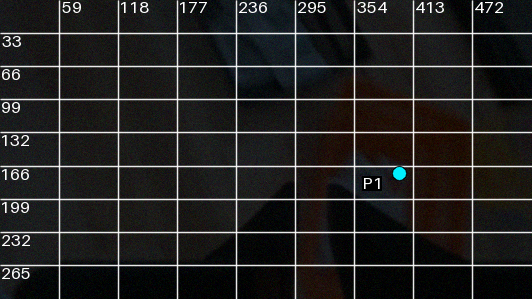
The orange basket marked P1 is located 19.0 cm from the end effector's fingertips.
